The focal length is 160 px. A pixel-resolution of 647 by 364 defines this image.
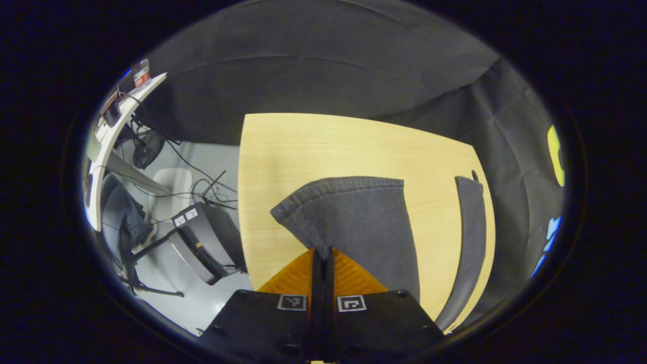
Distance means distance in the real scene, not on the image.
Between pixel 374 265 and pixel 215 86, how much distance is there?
88.9 cm

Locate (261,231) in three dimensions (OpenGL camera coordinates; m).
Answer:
(-0.084, -0.072, -0.201)

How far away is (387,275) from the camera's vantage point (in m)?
0.18

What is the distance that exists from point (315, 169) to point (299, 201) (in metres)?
0.08

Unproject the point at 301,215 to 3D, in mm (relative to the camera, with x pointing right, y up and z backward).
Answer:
(-23, -38, -170)

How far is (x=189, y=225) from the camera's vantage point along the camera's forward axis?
1.645ft

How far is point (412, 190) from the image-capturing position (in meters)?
0.27

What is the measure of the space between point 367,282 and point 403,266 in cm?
16.5

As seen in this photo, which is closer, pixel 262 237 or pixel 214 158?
pixel 262 237

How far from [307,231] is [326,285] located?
87 mm

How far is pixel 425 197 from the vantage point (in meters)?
0.28

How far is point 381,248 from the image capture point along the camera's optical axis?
19.6 cm

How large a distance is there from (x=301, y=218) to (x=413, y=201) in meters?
0.22

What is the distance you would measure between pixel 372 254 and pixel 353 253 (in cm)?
3.2

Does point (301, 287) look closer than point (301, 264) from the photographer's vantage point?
Yes

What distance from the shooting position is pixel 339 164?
0.24 metres

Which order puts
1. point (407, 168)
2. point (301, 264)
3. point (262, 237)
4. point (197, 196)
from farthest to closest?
point (197, 196) → point (407, 168) → point (262, 237) → point (301, 264)

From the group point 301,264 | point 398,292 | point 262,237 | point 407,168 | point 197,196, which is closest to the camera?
point 398,292

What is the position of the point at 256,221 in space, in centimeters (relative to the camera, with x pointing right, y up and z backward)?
(-9.1, -5.7, -20.2)

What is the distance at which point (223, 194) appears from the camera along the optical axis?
3.158 feet

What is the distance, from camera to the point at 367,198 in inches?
8.54

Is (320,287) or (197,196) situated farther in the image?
(197,196)

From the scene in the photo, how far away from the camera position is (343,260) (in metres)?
0.11
